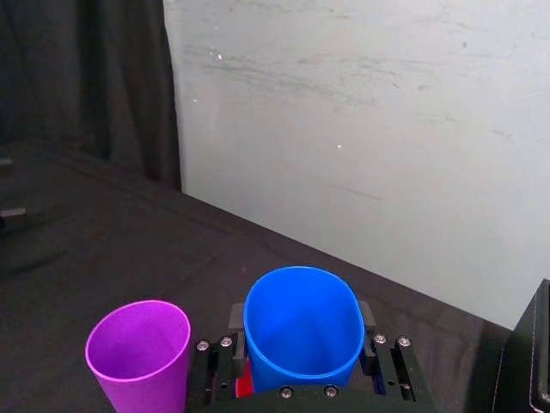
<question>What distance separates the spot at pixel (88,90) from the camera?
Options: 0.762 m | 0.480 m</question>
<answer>0.762 m</answer>
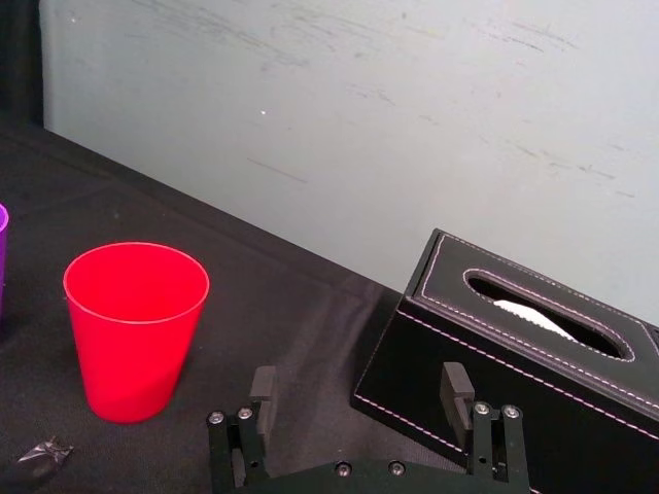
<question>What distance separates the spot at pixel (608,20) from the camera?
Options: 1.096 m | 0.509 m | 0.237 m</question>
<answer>0.509 m</answer>
